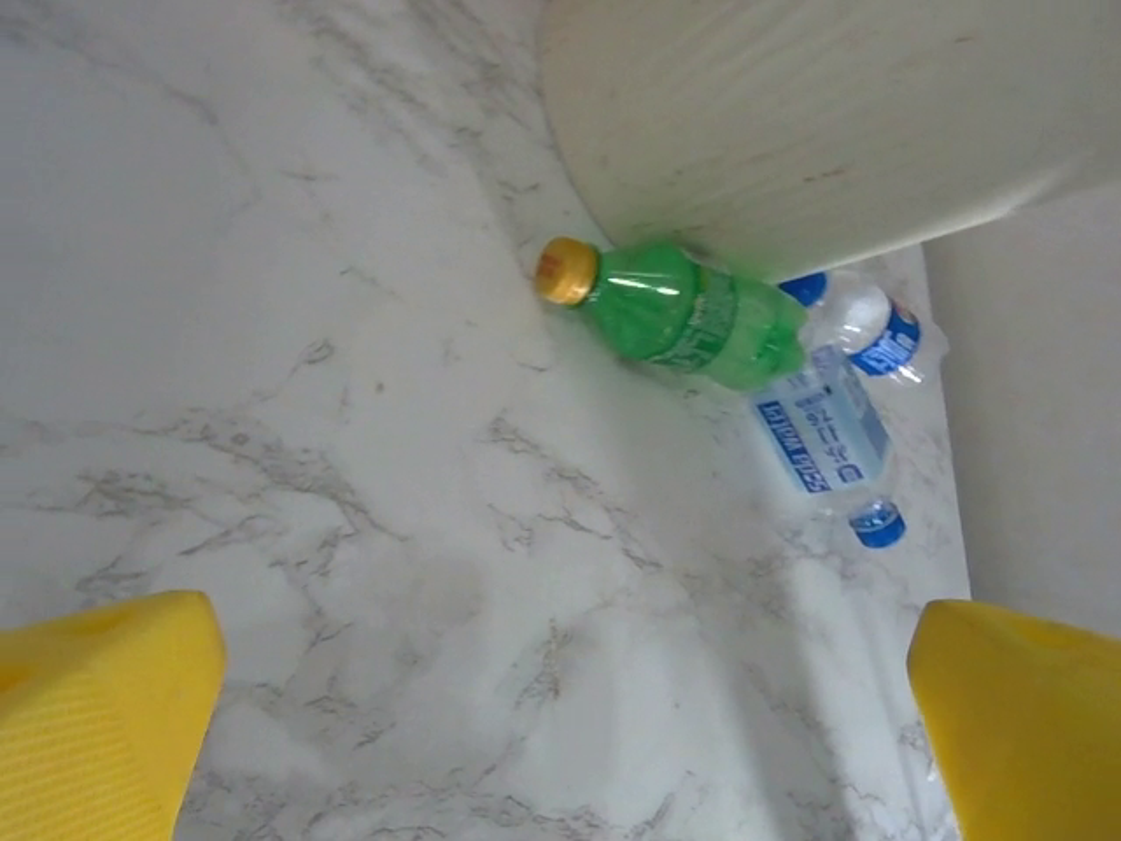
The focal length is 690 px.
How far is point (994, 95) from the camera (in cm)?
24.5
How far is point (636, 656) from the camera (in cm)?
33.4
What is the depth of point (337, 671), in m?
0.237
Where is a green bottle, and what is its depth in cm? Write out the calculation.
Location: (662, 307)
Opposite edges: (656, 363), (687, 257)
Size in pixels = sqrt((687 - 656)^2 + (363 - 257)^2) = 110 px
True size: about 5.4 cm
Depth = focal length * true size / size in pixels = 690 * 5.4 / 110 = 33.9 cm
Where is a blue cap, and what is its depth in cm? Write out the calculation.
Location: (878, 524)
Opposite edges: (858, 539), (898, 514)
Size in pixels = sqrt((898 - 858)^2 + (539 - 514)^2) = 47 px
True size: about 3.1 cm
Depth = focal length * true size / size in pixels = 690 * 3.1 / 47 = 45.5 cm
